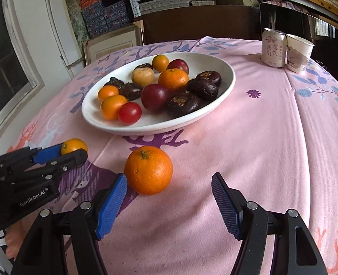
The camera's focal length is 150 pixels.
what depth is the bigger orange seen at (148, 170) at
Report lengths in cm.
12.1
what depth is the drink can seen at (273, 47) at
Report lengths in cm.
23.7
what depth is the surface at (258, 90) at
Report lengths in cm.
21.7
what depth is the surface at (268, 35) at
Report lengths in cm.
22.8
what depth is the surface at (81, 21) at
Report lengths in cm.
100.9
what depth is the surface at (95, 31) at
Report lengths in cm.
111.3
